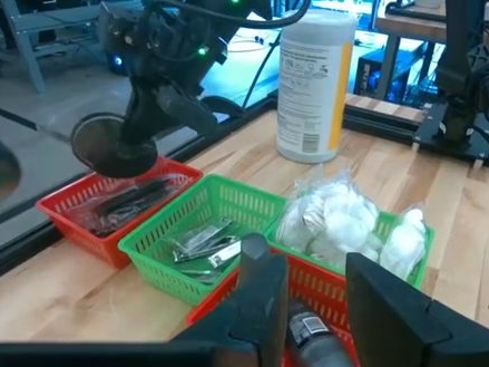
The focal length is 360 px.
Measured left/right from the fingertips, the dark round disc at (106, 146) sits 21cm to the left.
